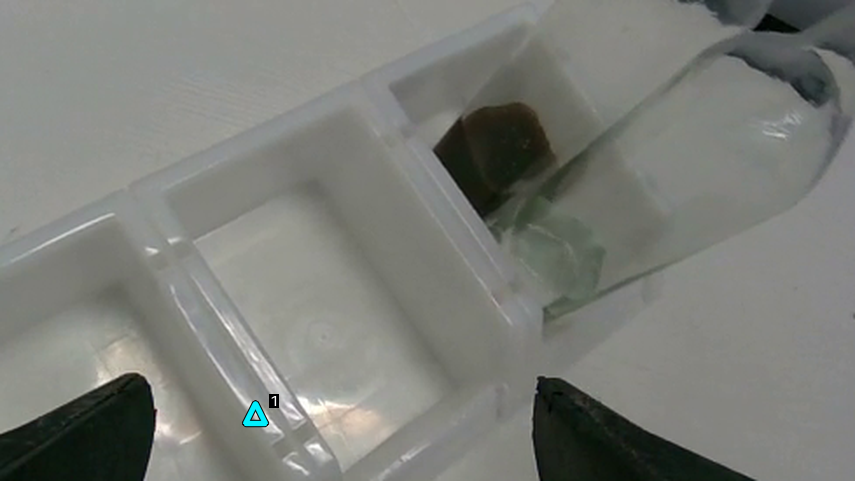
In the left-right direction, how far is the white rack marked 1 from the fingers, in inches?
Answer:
Estimate: 1.5 inches left.
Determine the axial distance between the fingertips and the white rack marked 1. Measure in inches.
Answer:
Roughly 2.3 inches ahead of the tips.
